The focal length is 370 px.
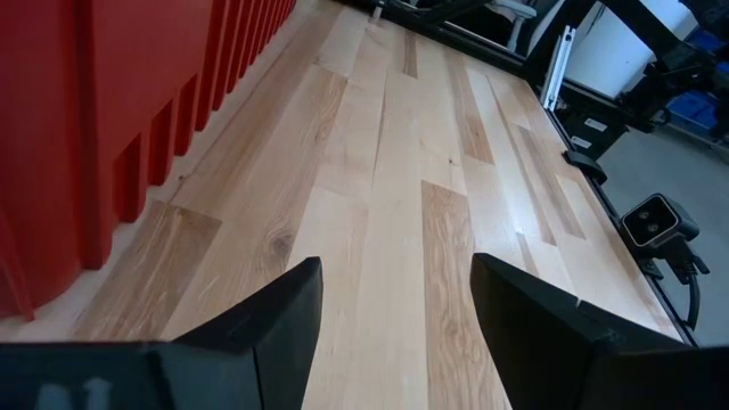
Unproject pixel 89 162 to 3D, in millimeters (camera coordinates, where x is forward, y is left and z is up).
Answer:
(131, 99, 17)

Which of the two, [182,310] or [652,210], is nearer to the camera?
[182,310]

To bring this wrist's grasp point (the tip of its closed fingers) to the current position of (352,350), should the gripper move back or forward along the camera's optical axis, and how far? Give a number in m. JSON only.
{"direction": "forward", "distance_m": 0.085}

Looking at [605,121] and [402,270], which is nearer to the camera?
[402,270]

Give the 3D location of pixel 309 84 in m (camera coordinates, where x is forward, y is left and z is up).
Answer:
(0.379, 0.060, 0.128)

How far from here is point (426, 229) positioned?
285 millimetres

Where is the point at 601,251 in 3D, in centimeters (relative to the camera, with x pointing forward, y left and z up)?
(35.5, -22.8, -4.1)

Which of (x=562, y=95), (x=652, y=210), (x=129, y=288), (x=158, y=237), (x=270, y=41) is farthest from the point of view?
(x=562, y=95)

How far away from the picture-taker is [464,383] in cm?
20.3

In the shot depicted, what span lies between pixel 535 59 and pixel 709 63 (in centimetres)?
29.0

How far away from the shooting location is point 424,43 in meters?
0.63

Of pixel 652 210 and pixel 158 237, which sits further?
pixel 652 210

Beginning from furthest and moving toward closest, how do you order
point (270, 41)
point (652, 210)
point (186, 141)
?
1. point (270, 41)
2. point (652, 210)
3. point (186, 141)

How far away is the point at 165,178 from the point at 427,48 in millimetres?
520

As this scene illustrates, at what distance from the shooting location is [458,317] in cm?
23.6

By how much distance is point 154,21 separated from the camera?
13.9 centimetres

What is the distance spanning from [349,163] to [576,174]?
32.2 cm

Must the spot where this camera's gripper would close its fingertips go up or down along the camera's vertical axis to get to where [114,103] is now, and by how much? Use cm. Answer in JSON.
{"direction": "up", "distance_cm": 5.7}

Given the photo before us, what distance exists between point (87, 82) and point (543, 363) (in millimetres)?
145

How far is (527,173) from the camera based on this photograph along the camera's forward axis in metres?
0.42

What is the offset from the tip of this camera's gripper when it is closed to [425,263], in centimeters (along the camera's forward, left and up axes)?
(14.9, -3.1, -1.9)

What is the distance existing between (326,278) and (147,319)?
93mm

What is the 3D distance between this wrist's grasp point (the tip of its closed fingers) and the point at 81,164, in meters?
0.12

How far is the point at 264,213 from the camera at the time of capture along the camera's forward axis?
0.780 ft

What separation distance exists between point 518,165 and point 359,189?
22.7cm

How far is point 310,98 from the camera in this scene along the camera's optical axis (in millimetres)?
362

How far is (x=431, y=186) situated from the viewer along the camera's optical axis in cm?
33.0
